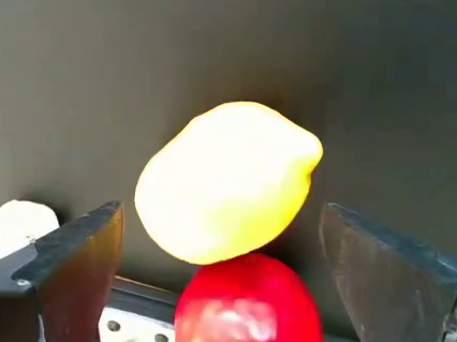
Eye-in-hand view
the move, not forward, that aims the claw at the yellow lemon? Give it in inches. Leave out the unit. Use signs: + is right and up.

(0.0, 0.4)

